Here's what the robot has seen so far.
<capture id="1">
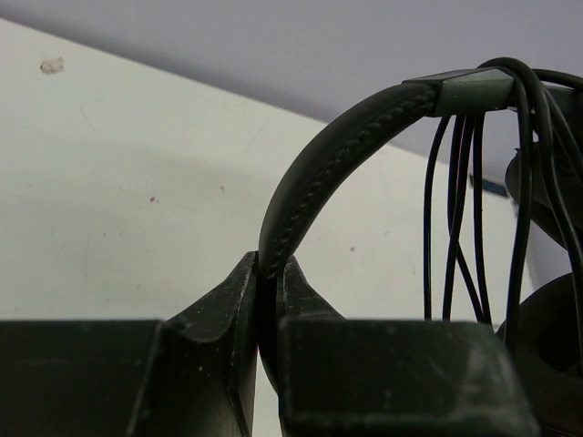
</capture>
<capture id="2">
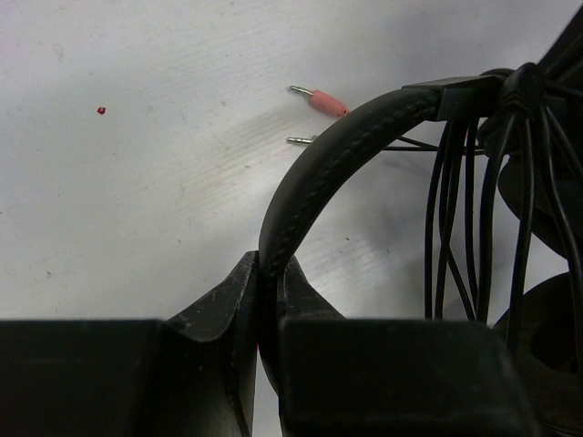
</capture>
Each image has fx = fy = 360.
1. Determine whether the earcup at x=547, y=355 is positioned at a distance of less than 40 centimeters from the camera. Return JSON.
{"estimate": true}
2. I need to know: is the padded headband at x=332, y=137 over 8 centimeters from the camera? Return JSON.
{"estimate": true}
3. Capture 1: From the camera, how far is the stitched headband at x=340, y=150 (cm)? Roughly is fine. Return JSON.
{"estimate_cm": 10}
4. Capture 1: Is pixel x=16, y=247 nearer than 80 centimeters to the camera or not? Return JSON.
{"estimate": true}
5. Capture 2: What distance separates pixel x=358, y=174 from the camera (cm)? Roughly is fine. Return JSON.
{"estimate_cm": 22}
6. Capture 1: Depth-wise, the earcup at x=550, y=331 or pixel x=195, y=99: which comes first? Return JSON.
{"estimate": "earcup at x=550, y=331"}
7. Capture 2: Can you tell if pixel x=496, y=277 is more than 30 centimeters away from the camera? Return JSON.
{"estimate": false}
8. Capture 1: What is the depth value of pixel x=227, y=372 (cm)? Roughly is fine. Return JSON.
{"estimate_cm": 6}
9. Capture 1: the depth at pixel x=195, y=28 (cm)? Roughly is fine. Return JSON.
{"estimate_cm": 46}
